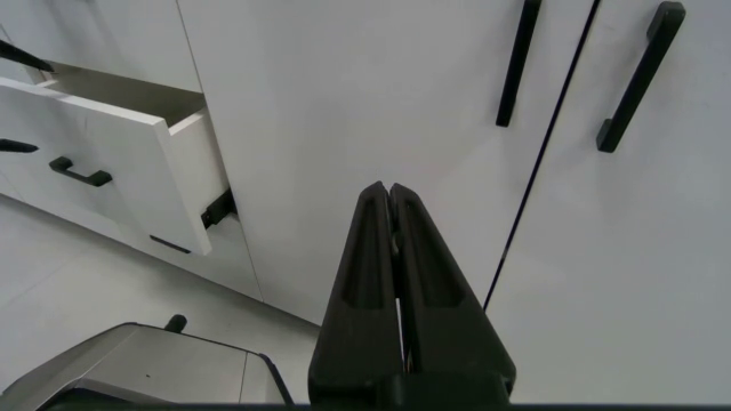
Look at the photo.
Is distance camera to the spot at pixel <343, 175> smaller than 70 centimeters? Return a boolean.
true
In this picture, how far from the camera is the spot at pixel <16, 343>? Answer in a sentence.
The spot at pixel <16, 343> lies at roughly 77.8 centimeters from the camera.
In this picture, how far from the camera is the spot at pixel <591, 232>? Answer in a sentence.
From where the picture was taken, the spot at pixel <591, 232> is about 34.5 centimeters away.
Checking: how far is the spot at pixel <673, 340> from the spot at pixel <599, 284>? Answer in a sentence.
Between the spot at pixel <673, 340> and the spot at pixel <599, 284>, the distance is 9.9 centimeters.
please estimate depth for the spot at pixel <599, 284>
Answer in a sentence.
The spot at pixel <599, 284> lies at roughly 37.7 centimeters from the camera.
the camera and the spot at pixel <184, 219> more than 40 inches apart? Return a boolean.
false
